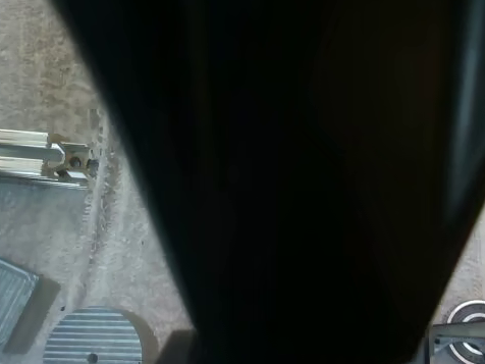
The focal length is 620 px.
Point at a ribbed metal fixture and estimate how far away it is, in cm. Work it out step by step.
Pixel: (94, 352)
Endpoints: (43, 359), (142, 359)
Apparent size = 142 - 43 = 99 px
True size ~ 4.8 cm
Depth = focal length * true size / apparent size = 620 * 4.8 / 99 = 30.1 cm
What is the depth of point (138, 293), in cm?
32.8
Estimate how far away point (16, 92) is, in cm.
37.0
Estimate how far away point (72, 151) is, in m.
0.343
